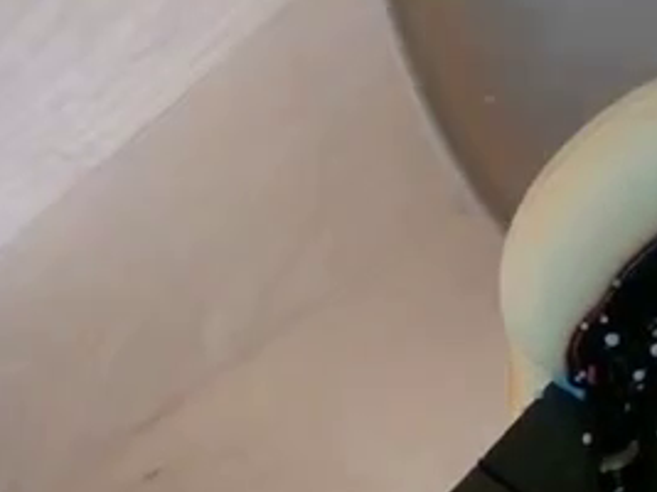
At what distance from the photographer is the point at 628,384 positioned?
0.290ft

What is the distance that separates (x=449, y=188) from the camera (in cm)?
15.2

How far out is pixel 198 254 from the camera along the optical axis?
0.170 metres

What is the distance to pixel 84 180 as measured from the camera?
169mm

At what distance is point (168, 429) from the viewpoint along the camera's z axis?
19.0cm

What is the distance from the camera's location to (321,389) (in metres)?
0.177

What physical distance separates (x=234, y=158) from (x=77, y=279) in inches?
1.76

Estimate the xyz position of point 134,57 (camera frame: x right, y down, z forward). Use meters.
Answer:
(-0.034, -0.034, 0.156)

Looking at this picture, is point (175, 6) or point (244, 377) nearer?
point (175, 6)

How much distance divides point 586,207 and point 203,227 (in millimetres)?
94

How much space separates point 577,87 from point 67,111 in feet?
0.311

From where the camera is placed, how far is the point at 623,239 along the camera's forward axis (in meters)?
0.087

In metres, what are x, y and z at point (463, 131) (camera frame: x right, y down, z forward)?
(0.025, -0.021, 0.146)

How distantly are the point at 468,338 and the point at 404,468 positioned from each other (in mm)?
38

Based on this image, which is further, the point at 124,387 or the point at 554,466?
the point at 124,387

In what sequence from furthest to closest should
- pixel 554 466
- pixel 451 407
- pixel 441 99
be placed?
pixel 451 407 > pixel 441 99 > pixel 554 466

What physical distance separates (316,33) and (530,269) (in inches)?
2.78

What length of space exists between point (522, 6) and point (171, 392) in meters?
0.112

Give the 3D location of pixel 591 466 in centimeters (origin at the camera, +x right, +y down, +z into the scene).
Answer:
(2.5, 2.1, 7.2)

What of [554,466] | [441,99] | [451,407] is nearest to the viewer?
[554,466]

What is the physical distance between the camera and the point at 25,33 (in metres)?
0.159

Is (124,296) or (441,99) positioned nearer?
(441,99)

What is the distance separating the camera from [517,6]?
0.429 ft
